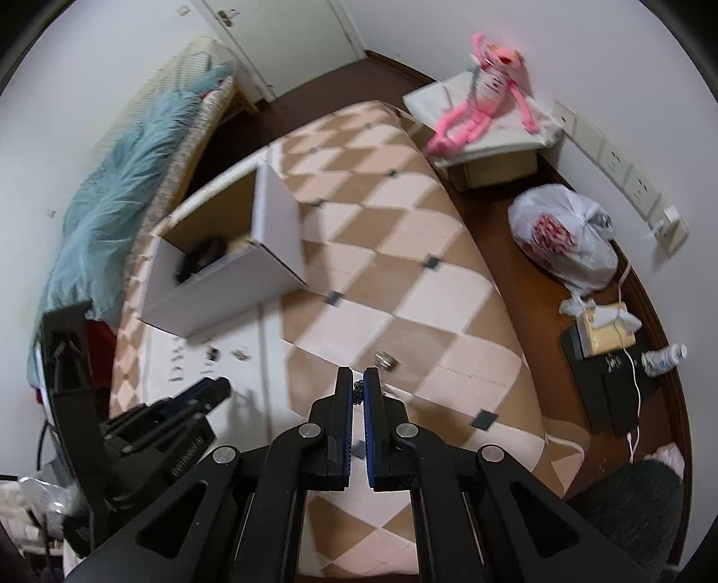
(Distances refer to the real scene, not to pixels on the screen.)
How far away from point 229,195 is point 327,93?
1.780 metres

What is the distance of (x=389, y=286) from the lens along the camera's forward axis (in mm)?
213

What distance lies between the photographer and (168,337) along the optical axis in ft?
0.983

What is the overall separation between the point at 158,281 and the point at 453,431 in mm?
332

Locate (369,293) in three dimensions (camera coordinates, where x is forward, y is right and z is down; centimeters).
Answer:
(21.7, 1.0, -0.9)

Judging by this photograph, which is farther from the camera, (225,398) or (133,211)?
(133,211)

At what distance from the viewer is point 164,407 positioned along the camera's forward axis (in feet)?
0.537

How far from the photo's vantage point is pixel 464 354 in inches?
6.78

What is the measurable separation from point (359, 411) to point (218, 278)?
152 mm

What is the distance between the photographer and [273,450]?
65 mm

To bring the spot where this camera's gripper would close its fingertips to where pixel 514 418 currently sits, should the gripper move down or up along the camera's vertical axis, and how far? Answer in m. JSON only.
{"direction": "down", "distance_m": 0.034}

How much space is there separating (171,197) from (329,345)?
806mm

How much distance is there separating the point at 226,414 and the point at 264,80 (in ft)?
8.174

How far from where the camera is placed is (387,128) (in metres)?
0.303

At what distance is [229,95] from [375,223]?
191.2cm

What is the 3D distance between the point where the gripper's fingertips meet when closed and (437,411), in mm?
70

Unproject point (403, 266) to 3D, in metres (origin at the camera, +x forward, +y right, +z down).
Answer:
(0.216, 0.036, -0.031)

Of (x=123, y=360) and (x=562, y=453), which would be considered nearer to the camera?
(x=562, y=453)

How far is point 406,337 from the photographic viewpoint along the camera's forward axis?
0.192m

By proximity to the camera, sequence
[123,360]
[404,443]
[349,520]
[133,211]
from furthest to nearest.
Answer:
1. [133,211]
2. [123,360]
3. [349,520]
4. [404,443]

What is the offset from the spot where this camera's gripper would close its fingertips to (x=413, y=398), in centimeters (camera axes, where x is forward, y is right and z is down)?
(4.4, 3.6, 2.5)

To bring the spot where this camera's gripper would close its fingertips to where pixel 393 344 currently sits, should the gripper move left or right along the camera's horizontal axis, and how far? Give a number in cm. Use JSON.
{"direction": "right", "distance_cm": 2.5}

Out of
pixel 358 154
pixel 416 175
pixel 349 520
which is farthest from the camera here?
pixel 358 154

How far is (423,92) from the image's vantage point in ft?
2.343

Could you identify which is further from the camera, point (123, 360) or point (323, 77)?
point (323, 77)

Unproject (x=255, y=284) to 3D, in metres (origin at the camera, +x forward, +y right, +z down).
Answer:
(0.227, -0.087, -0.018)

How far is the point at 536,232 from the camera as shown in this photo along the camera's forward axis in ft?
1.583
